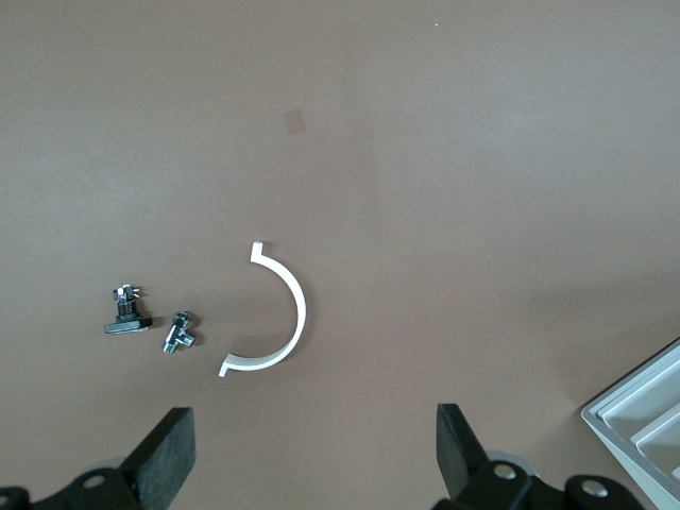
[request] From this vantage point, how far off is the spot at pixel (x=555, y=16)?
(1) 14.8cm (2) 50.8cm (3) 27.4cm (4) 8.0cm
[reply] 2
[request] Depth of the spot at pixel (x=51, y=108) from the viewer?
(1) 105.2cm (2) 397.8cm (3) 54.1cm (4) 204.5cm
[reply] 3
[request] Depth of the spot at pixel (x=534, y=354) from the viewer?
(1) 56.3cm (2) 30.1cm
[reply] 1
[request] What's the depth to the spot at pixel (x=409, y=53)?
(1) 51.9cm (2) 84.0cm
[reply] 1
[request] Is the spot at pixel (x=415, y=134) in excess of 41cm from the lens?
(1) No (2) Yes
[reply] 2
[request] How far back from the lens is the spot at pixel (x=605, y=198)?
(1) 28.5cm (2) 53.4cm
[reply] 2
[request] Work out how far the spot at pixel (x=309, y=373) is from the camera's viewpoint.
(1) 112.2cm (2) 29.7cm (3) 15.3cm (4) 57.7cm
[reply] 4
